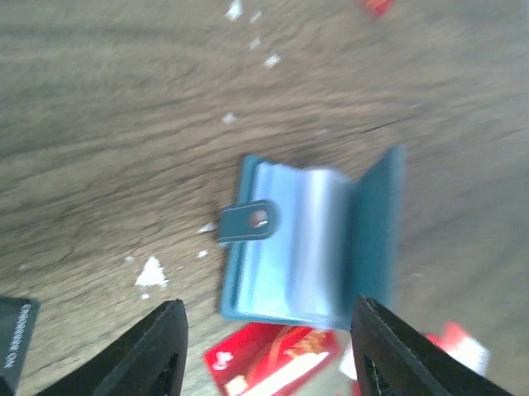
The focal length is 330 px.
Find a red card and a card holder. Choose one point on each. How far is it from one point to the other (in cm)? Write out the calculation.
Red card: pixel (267, 359), depth ≈ 20.1 cm
Card holder: pixel (309, 235), depth ≈ 20.4 cm
Offset across the image ≈ 8.1 cm
Depth offset = 20.4 - 20.1 = 0.3 cm
Total distance = sqrt(offset across the image^2 + depth offset^2) = sqrt(8.1^2 + 0.3^2) = 8.1 cm
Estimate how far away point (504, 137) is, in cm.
37.0
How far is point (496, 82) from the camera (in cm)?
38.4
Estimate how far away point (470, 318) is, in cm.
29.2
